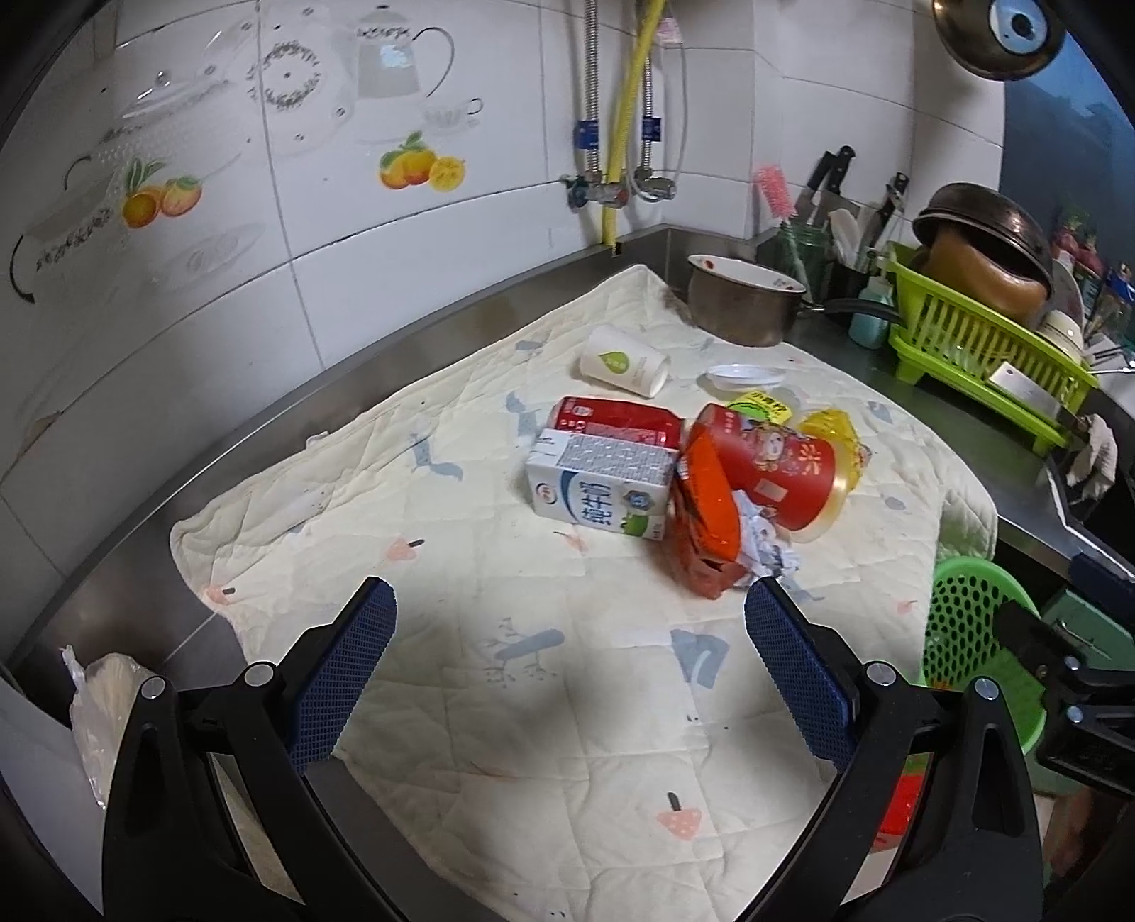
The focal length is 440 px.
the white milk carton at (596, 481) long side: 0.11 metres.
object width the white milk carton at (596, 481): 0.07 metres.
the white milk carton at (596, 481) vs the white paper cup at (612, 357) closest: The white milk carton.
